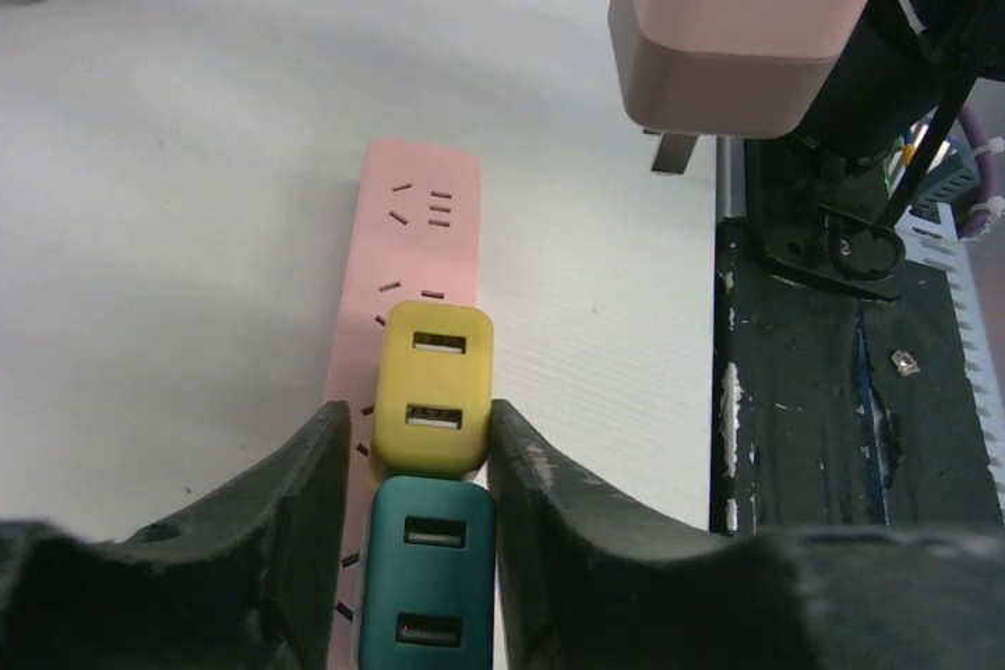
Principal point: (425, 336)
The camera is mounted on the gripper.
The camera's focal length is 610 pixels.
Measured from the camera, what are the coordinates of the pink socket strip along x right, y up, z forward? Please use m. -0.003, 0.041, 0.210
